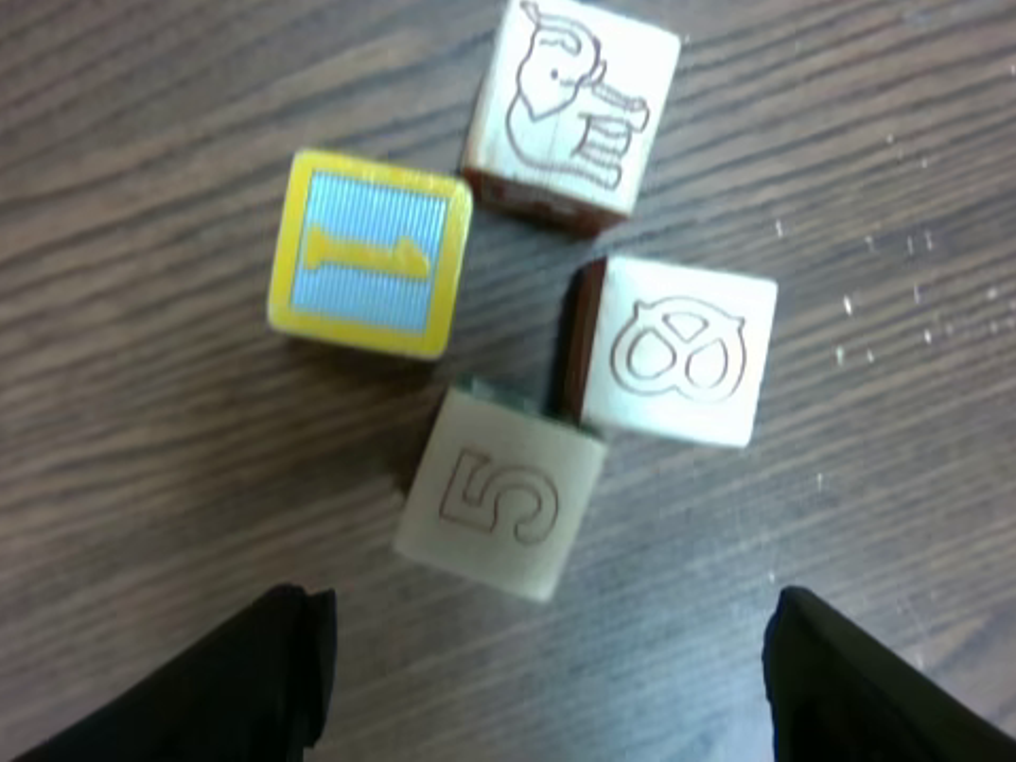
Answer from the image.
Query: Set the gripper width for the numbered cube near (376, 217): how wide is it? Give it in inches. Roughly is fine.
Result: 1 in.
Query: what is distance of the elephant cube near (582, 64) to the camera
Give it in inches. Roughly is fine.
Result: 4 in.
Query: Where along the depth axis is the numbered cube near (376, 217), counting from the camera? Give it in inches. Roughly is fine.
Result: 4 in.
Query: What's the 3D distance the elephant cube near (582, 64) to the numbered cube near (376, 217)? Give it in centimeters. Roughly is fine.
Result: 4 cm.
